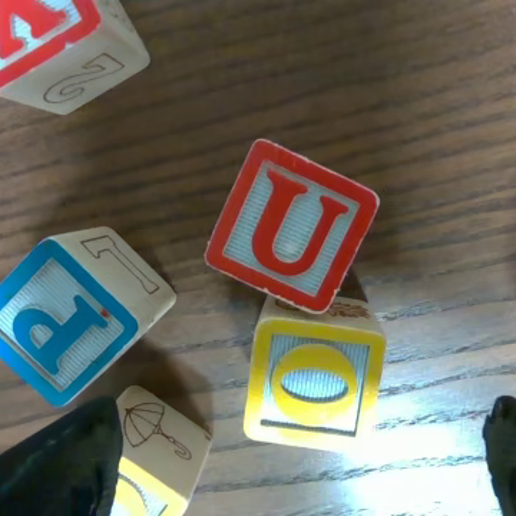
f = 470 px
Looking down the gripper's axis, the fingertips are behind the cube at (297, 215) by 0.9 inches.
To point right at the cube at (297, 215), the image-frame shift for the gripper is up.
